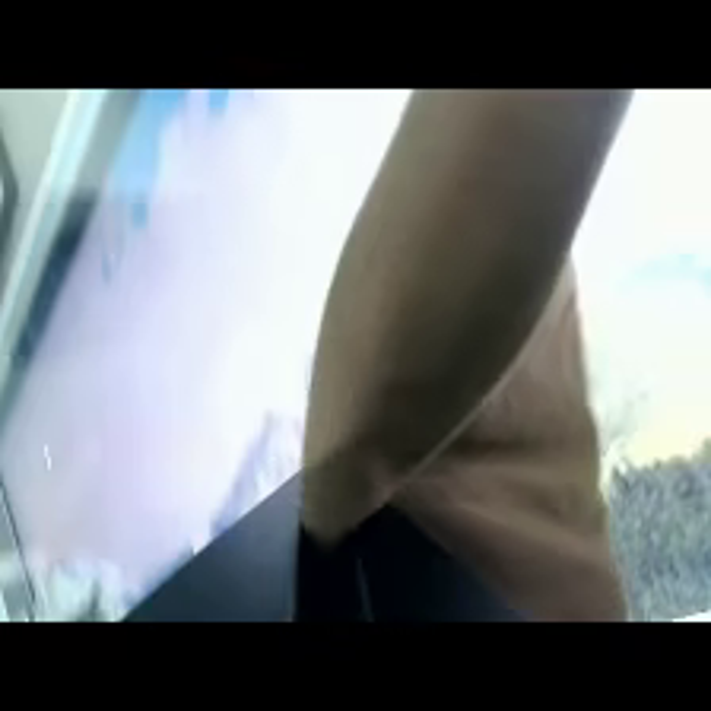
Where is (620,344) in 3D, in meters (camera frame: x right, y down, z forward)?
(0.157, -0.026, 0.368)

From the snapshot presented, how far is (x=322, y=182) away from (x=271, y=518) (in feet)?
1.442

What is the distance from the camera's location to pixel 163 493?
30.19 inches

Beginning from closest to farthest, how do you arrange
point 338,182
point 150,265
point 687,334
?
point 687,334
point 338,182
point 150,265

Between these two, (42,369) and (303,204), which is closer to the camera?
(303,204)

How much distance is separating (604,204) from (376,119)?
184 millimetres

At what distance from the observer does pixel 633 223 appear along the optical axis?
36.0 cm

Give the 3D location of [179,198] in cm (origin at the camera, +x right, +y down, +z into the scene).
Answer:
(-12.5, -18.9, 69.9)

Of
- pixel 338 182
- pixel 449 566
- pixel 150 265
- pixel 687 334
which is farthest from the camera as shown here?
pixel 150 265

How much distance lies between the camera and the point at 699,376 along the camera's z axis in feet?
1.114

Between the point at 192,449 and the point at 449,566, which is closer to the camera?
the point at 449,566

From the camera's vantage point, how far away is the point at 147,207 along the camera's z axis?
2.458 feet

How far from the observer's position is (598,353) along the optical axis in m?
0.377

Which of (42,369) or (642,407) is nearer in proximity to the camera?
(642,407)

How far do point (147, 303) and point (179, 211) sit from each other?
4.41 inches

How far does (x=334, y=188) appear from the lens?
0.525 metres

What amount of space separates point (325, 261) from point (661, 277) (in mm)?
249

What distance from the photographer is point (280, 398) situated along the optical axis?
595 mm

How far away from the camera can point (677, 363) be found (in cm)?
34.7

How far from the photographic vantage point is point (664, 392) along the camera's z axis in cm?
35.2

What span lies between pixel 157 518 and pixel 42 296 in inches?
15.65

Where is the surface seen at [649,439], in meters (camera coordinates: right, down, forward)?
(0.167, 0.022, 0.357)

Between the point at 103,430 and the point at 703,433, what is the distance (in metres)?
0.687
